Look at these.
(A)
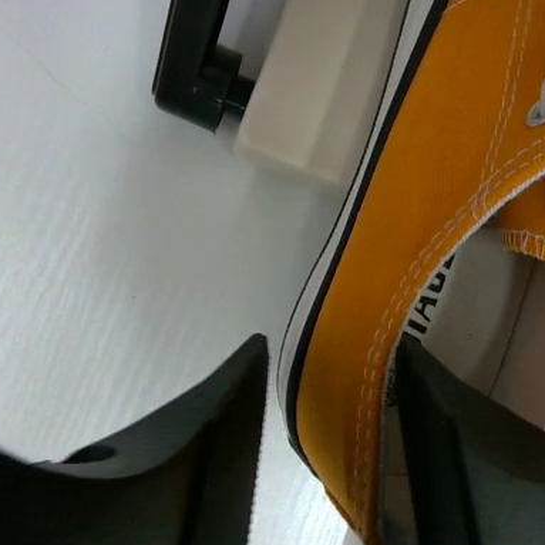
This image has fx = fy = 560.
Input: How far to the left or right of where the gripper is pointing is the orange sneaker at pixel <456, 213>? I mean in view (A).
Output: Looks like 1.0 inches right.
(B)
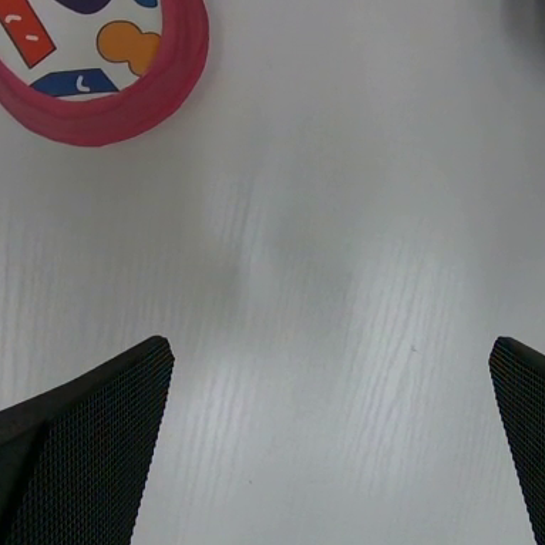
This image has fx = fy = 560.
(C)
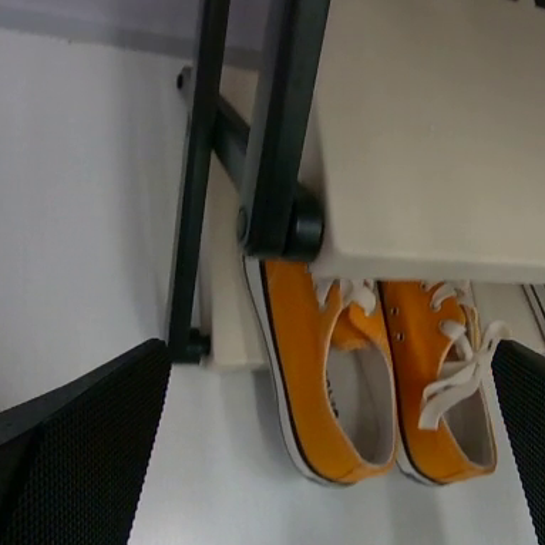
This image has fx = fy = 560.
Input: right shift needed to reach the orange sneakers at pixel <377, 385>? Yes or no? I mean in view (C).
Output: Yes
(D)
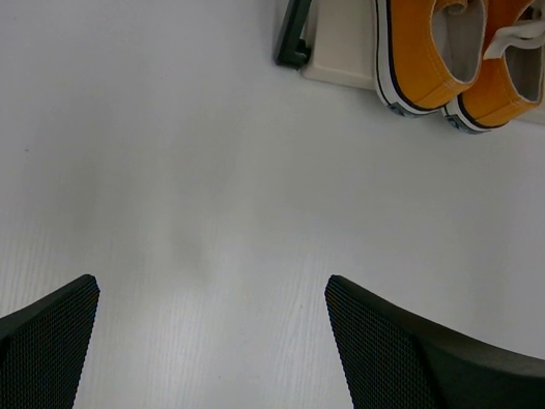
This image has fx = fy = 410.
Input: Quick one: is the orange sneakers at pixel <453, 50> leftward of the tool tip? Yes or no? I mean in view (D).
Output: No
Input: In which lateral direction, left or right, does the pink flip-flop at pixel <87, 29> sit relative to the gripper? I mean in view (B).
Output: I'd say left.
